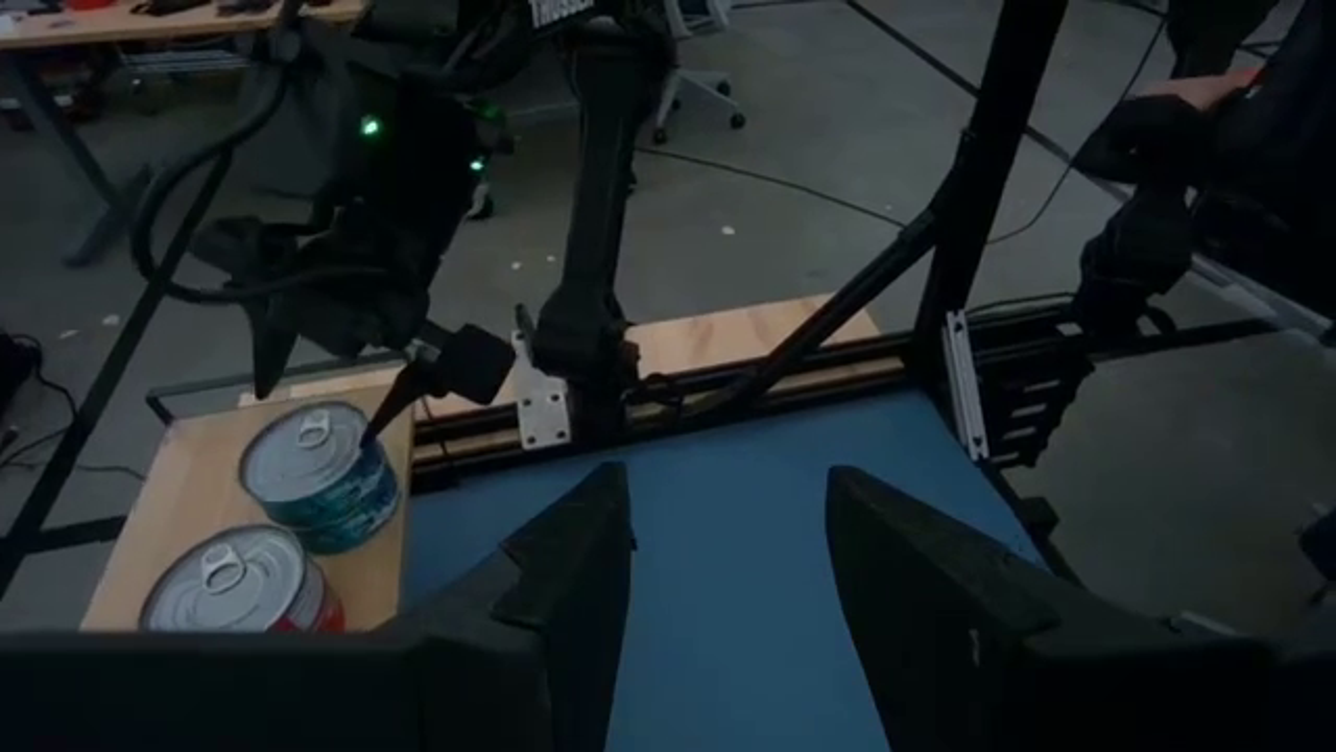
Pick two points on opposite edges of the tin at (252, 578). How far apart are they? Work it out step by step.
Real size ≈ 8.9 cm
Opposite edges: (161, 578), (324, 578)
Size in pixels = 324 - 161 = 163 px
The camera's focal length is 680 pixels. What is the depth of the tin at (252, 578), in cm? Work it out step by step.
Depth = focal length · real size / size in pixels = 680 · 8.9 / 163 = 37.1 cm
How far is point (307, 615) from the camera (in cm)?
36.6
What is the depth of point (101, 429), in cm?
189.5
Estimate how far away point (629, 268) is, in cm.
242.1
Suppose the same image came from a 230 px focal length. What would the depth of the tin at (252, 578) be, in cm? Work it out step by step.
Depth = focal length · real size / size in pixels = 230 · 8.9 / 163 = 12.6 cm
